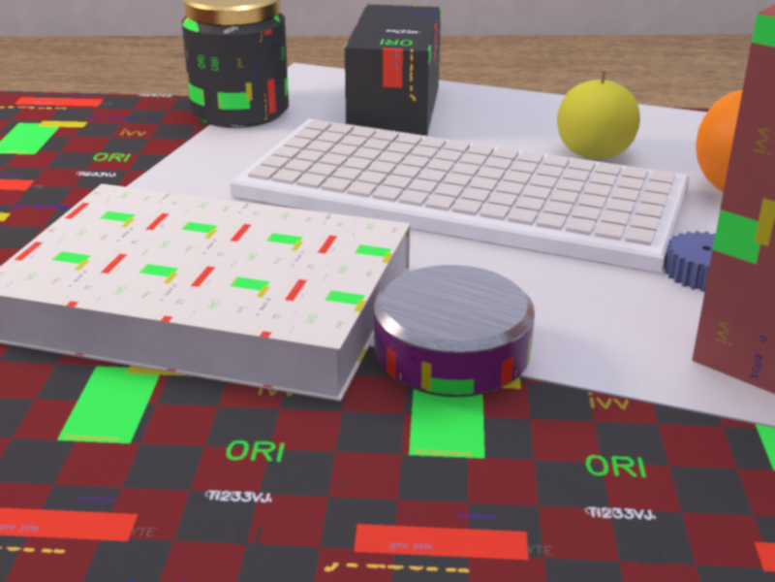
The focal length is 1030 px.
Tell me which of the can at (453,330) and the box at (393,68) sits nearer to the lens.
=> can
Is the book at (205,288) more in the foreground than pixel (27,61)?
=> Yes.
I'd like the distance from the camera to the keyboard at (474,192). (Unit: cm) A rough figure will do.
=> 70
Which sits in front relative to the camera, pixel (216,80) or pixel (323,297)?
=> pixel (323,297)
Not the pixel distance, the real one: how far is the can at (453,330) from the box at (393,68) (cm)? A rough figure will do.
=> 34
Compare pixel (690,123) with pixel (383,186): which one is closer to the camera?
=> pixel (383,186)
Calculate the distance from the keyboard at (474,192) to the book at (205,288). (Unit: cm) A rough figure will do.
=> 22
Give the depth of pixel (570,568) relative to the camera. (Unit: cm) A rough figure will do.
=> 43
